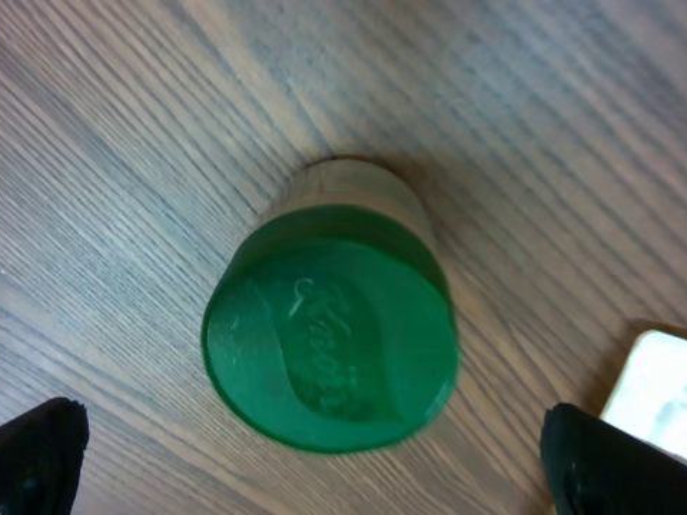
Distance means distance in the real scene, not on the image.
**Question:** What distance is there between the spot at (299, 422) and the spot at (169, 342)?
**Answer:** Roughly 124 mm.

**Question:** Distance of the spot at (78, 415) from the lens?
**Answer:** The spot at (78, 415) sits about 91 mm away.

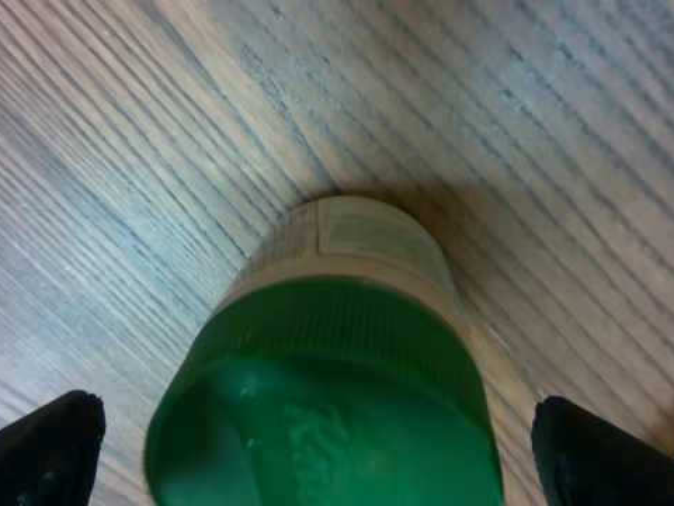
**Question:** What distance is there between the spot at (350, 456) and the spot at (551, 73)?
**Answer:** Roughly 115 mm.

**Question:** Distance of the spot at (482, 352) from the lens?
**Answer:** The spot at (482, 352) sits about 165 mm away.

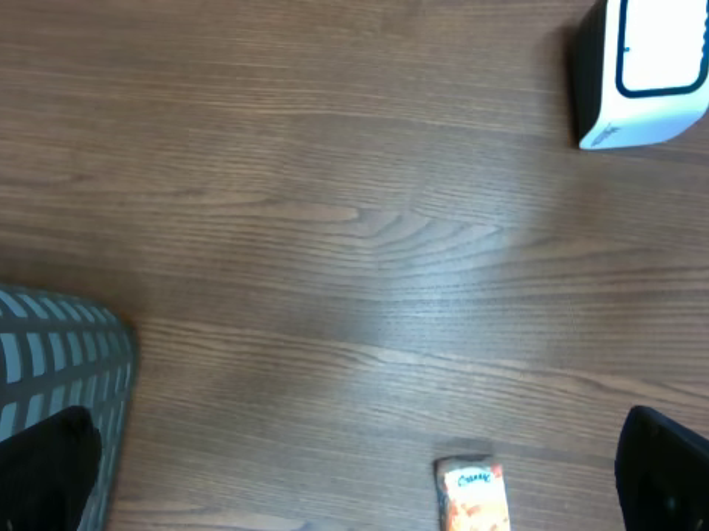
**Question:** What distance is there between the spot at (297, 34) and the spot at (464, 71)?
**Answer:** Roughly 163 mm.

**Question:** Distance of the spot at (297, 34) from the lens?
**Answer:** The spot at (297, 34) sits about 458 mm away.

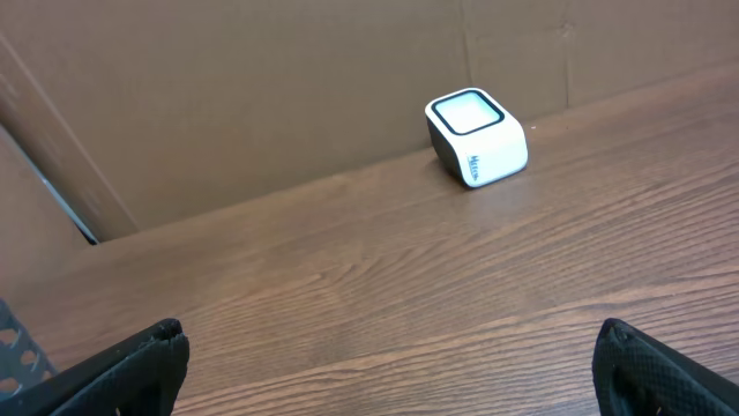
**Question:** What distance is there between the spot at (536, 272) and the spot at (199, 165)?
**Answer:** Roughly 557 mm.

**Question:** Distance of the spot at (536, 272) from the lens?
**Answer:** The spot at (536, 272) sits about 326 mm away.

